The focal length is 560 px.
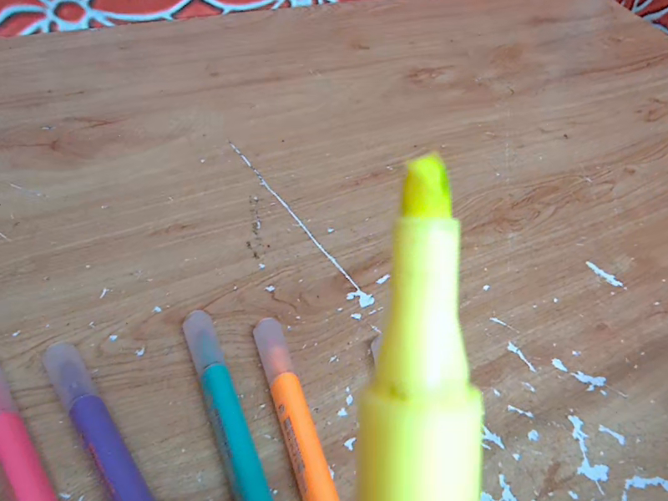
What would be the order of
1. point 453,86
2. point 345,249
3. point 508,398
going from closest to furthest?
point 508,398, point 345,249, point 453,86

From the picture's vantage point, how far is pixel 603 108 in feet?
1.738

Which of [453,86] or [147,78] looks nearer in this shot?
[147,78]

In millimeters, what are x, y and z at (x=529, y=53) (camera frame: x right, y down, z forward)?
(215, -199, 594)

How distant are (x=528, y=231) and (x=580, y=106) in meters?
0.200

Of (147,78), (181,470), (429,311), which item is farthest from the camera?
(147,78)

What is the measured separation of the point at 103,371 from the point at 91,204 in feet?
0.406

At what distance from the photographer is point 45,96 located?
1.533 feet

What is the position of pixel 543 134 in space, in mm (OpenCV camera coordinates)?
(190, -98, 490)

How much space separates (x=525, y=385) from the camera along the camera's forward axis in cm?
31.3

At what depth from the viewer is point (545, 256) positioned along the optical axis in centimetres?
38.5

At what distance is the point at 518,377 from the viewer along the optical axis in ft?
1.039

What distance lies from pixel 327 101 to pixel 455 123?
0.370 ft

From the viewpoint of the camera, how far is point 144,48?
52.7 centimetres

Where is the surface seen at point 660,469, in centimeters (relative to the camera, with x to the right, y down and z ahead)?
(17.8, 11.1, 28.1)

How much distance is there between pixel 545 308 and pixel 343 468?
0.546 ft

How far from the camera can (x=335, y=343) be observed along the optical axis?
326 millimetres

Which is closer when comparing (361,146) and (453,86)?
(361,146)

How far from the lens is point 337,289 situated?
355 mm

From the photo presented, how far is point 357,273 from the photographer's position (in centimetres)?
36.4

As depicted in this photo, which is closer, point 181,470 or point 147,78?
point 181,470

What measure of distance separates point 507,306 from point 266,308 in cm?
15.2

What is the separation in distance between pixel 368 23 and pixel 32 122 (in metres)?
0.330
